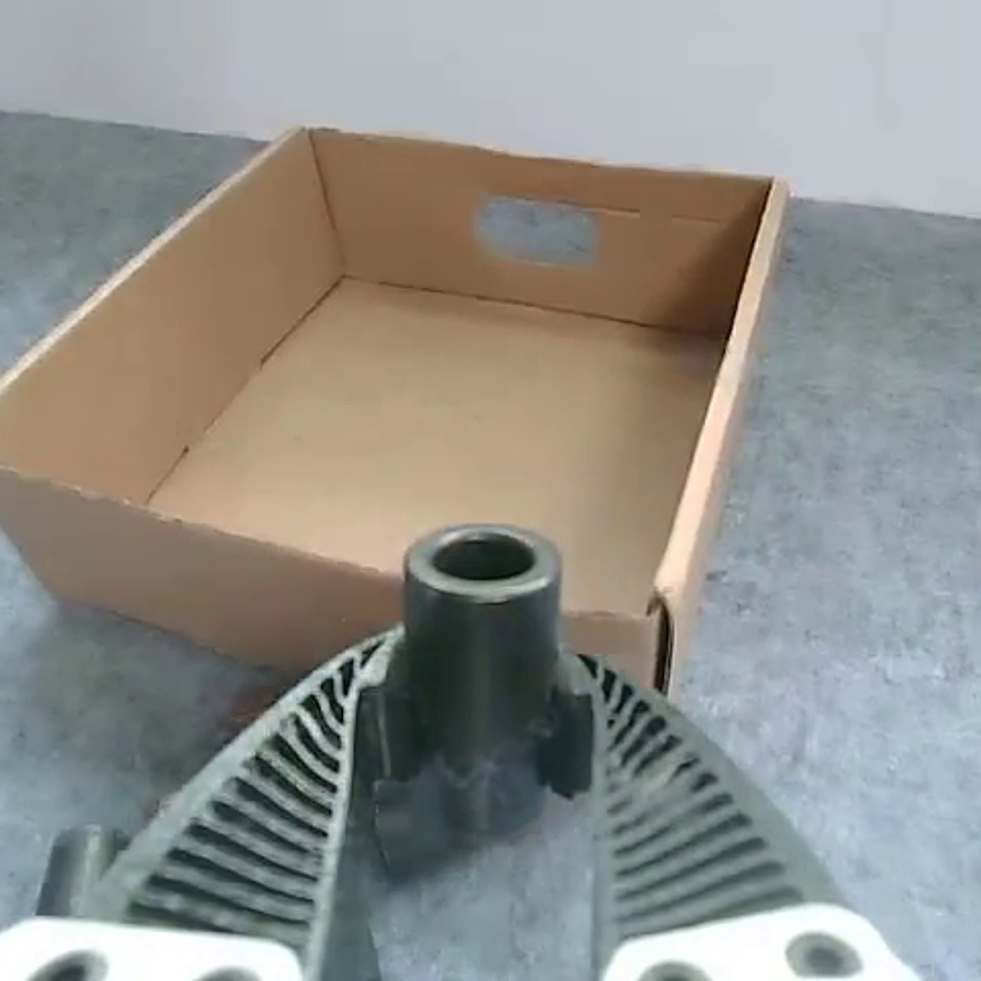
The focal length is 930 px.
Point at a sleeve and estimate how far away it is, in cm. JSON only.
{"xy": [477, 616], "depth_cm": 10.3}
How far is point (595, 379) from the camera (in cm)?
34.7
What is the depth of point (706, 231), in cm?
32.8
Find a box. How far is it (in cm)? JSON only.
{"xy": [148, 358], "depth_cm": 28.9}
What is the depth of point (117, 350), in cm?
27.5
